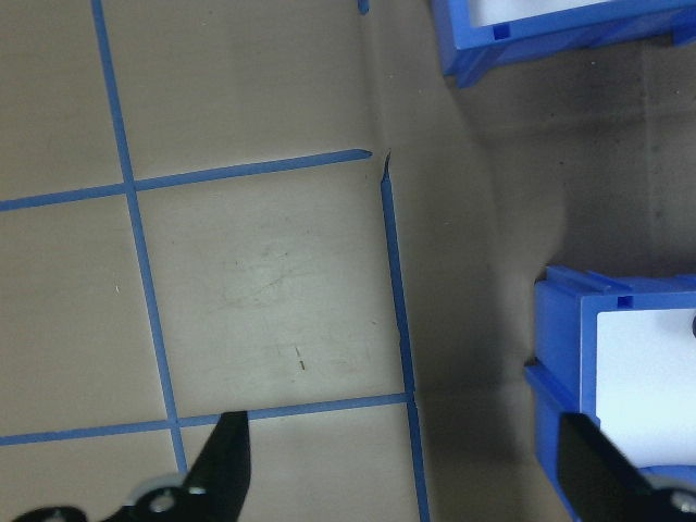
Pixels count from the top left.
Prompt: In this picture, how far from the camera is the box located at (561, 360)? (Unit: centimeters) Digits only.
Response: 41.4

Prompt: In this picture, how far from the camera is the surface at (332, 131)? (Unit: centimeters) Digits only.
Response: 46.0

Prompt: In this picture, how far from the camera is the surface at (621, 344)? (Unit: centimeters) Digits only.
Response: 44.8

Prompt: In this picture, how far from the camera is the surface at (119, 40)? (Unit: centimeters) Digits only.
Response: 45.8

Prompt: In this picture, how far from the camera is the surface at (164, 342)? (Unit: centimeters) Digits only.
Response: 49.6

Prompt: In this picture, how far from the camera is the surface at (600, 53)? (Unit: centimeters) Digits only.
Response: 43.9

